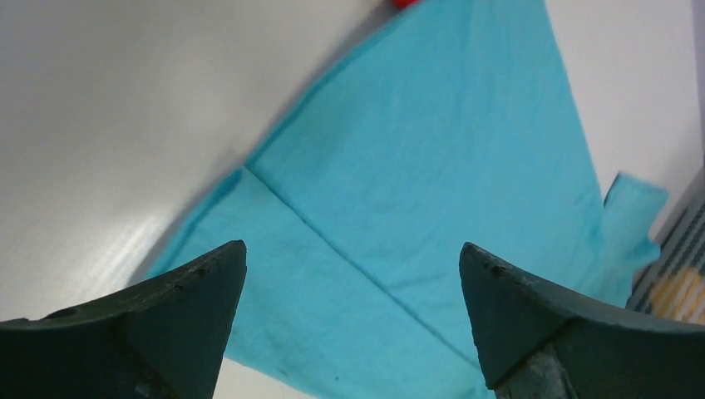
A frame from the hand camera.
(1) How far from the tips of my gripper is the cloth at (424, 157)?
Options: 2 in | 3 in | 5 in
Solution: 5 in
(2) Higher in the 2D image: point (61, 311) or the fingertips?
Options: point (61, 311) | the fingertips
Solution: the fingertips
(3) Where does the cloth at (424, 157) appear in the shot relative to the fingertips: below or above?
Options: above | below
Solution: above
